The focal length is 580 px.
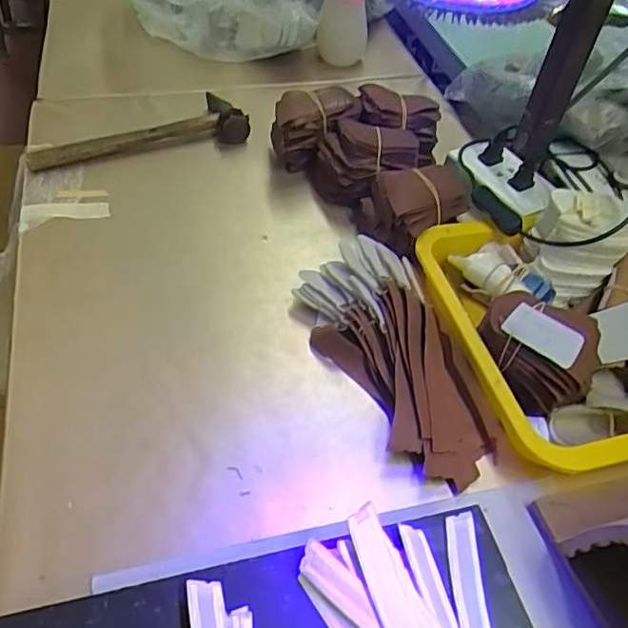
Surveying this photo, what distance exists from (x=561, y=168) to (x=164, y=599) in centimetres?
57.9

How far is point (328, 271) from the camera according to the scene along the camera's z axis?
1.742 ft

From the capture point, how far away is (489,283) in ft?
1.732

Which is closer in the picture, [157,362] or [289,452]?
[289,452]

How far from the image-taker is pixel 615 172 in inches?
25.24

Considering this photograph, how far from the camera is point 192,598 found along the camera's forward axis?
0.312 meters

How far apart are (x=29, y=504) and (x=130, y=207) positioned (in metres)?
0.316

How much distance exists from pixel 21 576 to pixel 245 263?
0.315 m

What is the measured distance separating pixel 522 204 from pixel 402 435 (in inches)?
12.74

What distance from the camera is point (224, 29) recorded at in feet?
2.657

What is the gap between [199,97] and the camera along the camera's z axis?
731 millimetres

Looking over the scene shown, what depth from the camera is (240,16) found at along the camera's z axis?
78.6 centimetres

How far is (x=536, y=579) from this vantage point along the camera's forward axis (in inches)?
15.27

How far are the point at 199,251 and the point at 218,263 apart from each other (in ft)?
0.083

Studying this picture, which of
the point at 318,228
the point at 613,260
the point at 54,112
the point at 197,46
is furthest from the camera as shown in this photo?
the point at 197,46

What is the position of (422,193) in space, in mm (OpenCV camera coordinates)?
(104, -115, 556)

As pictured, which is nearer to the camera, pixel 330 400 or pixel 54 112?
pixel 330 400

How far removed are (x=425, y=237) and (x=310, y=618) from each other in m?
0.341

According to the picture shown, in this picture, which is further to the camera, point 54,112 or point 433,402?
point 54,112

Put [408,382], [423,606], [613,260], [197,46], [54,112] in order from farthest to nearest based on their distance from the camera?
[197,46] > [54,112] > [613,260] > [408,382] > [423,606]

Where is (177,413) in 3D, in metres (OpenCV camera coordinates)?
(-0.106, 0.077, 0.453)

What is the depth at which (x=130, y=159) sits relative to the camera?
0.655 m

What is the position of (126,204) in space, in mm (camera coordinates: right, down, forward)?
(-195, -114, 607)
